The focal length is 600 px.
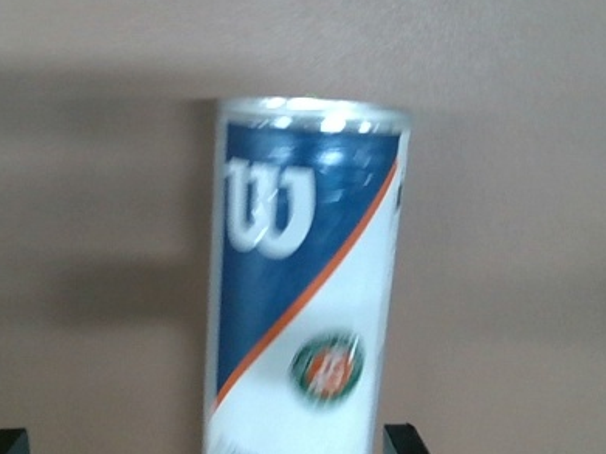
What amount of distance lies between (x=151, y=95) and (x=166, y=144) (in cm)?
2.2

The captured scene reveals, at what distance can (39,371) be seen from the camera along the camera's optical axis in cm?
27.7

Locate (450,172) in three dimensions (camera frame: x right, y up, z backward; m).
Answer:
(0.065, 0.024, -0.275)

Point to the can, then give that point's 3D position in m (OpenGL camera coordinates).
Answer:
(306, 372), at (0.001, -0.051, -0.212)

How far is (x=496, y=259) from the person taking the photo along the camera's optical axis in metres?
0.288

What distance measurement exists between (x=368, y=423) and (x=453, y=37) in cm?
16.4

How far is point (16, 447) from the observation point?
134 millimetres

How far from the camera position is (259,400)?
0.706 feet

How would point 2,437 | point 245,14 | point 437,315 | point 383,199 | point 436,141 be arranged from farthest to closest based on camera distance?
point 437,315
point 436,141
point 245,14
point 383,199
point 2,437

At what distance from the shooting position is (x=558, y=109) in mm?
273

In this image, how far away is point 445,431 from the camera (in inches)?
12.18

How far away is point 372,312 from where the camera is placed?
0.221m

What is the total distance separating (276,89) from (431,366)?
0.152 m

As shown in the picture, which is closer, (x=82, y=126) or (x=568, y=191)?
(x=82, y=126)

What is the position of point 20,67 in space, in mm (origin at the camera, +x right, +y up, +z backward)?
(-119, 67, -242)

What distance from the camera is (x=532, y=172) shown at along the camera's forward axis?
279 mm

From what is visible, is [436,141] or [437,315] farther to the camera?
[437,315]

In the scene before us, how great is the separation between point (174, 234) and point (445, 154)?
0.126m
